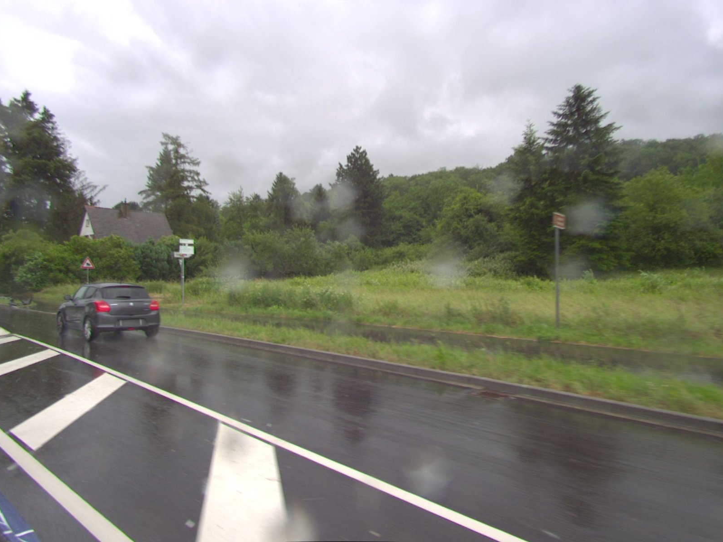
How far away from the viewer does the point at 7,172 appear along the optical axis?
4707 centimetres

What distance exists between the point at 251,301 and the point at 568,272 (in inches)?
1527

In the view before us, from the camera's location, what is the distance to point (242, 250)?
169ft

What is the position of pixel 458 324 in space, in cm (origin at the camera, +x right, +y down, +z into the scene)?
(270, 146, 1267)

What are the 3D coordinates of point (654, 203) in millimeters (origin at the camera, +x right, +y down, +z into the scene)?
(28333, -6332, 44697)

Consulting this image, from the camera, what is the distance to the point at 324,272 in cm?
4933

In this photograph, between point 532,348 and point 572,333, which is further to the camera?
point 532,348

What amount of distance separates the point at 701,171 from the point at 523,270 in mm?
24350

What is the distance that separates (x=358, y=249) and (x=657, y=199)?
37.3 meters

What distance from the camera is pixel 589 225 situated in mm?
39566

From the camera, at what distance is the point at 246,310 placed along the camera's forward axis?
18.8 meters

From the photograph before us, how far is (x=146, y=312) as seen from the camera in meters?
10.7

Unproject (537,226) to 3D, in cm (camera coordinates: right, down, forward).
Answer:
(1585, -393, 4132)

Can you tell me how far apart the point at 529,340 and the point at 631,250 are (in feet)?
141

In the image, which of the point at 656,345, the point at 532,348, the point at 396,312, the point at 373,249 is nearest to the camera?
the point at 656,345

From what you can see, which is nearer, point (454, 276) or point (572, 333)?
point (572, 333)

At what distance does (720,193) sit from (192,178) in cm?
6503

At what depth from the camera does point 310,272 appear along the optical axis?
47.9 meters

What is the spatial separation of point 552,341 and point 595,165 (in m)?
34.6

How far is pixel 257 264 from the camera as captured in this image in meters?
45.7

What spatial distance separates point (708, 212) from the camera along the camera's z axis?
46.5 meters

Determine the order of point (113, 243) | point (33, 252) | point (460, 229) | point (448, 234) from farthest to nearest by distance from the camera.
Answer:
1. point (448, 234)
2. point (460, 229)
3. point (113, 243)
4. point (33, 252)

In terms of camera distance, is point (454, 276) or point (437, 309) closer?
point (437, 309)
